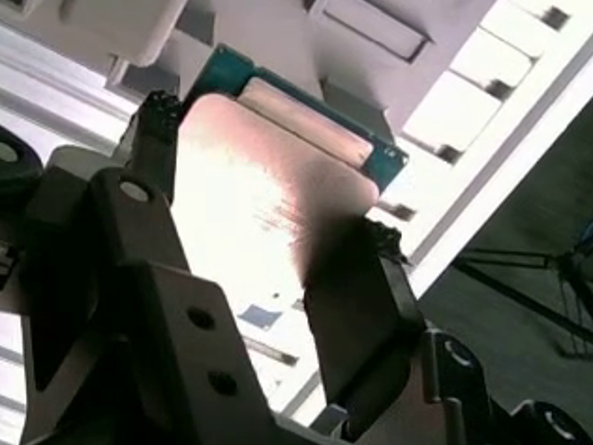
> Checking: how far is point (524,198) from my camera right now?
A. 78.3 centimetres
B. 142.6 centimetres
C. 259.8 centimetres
B.
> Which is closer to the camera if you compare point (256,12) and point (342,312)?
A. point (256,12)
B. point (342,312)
B.
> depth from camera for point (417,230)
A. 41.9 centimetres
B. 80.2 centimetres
A.
